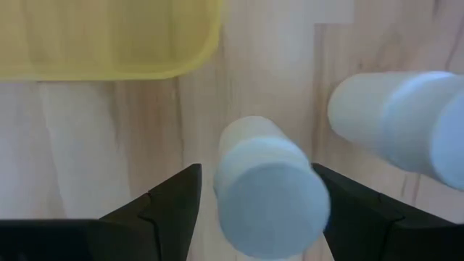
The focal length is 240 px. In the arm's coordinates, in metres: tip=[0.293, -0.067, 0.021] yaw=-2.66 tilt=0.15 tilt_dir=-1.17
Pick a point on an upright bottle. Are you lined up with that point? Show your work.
Upright bottle: pixel (272, 190)
Going straight down, the gripper lands at: (256, 172)
Offset right in the picture ~ 0.001 m
Offset up in the picture ~ 0.007 m, after correcting for the viewing angle (in raw pixels, the point is below the landing spot)
Picture right, in the arm's axes = (cos(yaw), sin(yaw)) = (cos(-2.66), sin(-2.66)) = (-0.886, -0.463)
Picture up, in the arm's axes = (-sin(yaw), cos(yaw)) = (0.463, -0.886)
Move = offset right * picture right + offset up * picture up = 0.001 * (-0.886, -0.463) + 0.007 * (0.463, -0.886) = (0.002, -0.007) m
New position = tip + move = (0.293, -0.067) + (0.002, -0.007) = (0.295, -0.074) m
Length of the move = sqrt(0.002**2 + (-0.007)**2) = 0.007 m
Lined up (within 0.02 m)? 0.007 < 0.02, so yes
